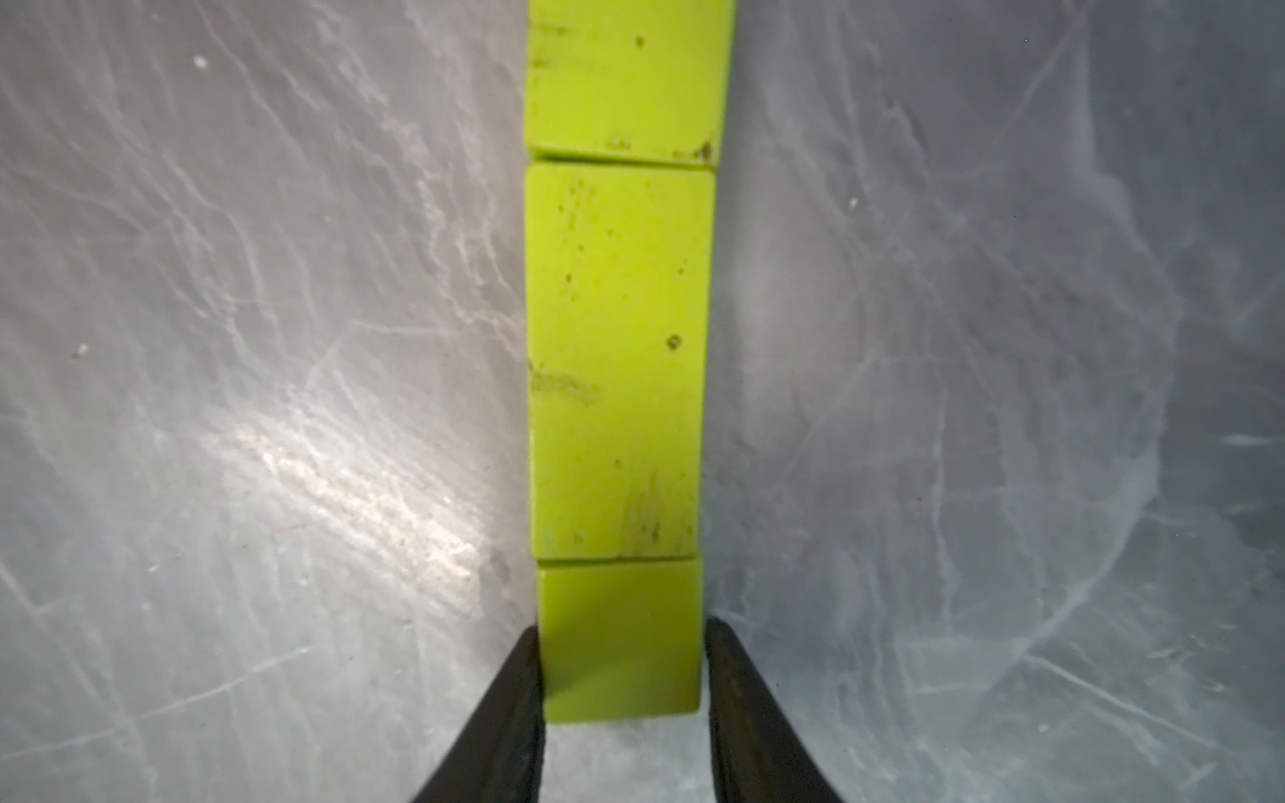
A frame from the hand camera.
> How wide is the small green cube, for grasping purposes? Roughly is fine.
My estimate is 0.03 m.
